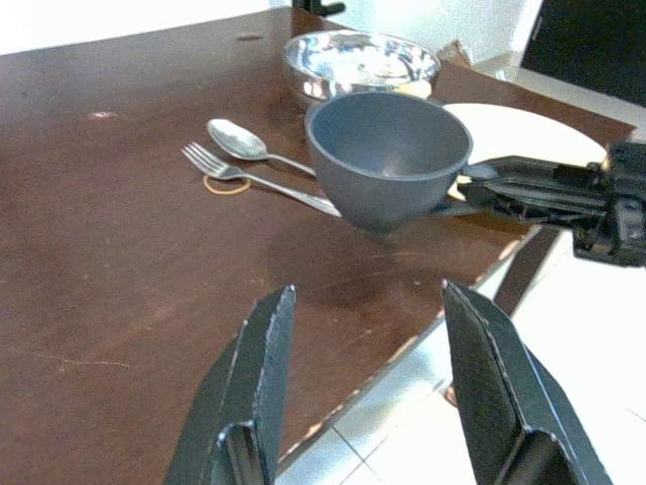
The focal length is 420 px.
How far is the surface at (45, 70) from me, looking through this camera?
Looks like 578 millimeters.
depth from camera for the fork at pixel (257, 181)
Looks like 386 millimeters.
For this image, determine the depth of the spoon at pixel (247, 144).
416 millimeters, roughly.
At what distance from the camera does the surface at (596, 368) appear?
1013 millimeters.
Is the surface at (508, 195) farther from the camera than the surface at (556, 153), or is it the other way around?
The surface at (556, 153) is the farther one.
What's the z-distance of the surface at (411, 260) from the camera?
Its depth is about 316 millimeters.
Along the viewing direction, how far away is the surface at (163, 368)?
Roughly 237 millimeters.
